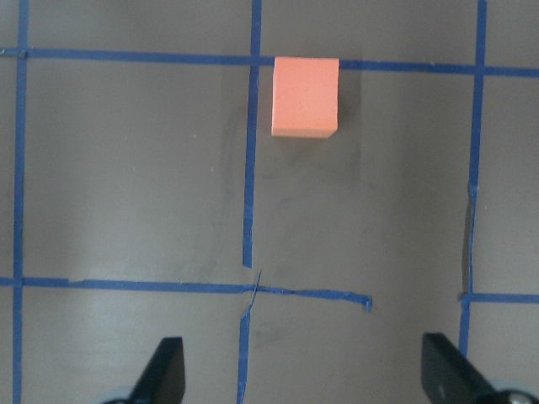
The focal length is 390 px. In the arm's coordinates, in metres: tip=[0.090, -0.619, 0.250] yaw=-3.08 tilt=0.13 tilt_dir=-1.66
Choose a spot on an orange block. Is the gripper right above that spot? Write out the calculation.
Orange block: at (306, 82)
Spot straight below the gripper: (280, 263)
Gap right in the picture ≈ 0.024 m
Gap up in the picture ≈ 0.170 m
Picture right, in the arm's axes = (cos(yaw), sin(yaw)) = (cos(-3.08), sin(-3.08)) = (-0.998, -0.062)
Picture up, in the arm's axes = (-sin(yaw), cos(yaw)) = (0.062, -0.998)
Move = gap right × picture right + gap up × picture up = 0.024 × (-0.998, -0.062) + 0.170 × (0.062, -0.998) = (-0.013, -0.171) m
New position = tip + move = (0.090, -0.619) + (-0.013, -0.171) = (0.077, -0.790) m
Distance to move = √((-0.013)² + (-0.171)²) = 0.171 m
Lined up (within 0.02 m)? 0.171 ≥ 0.02, so no
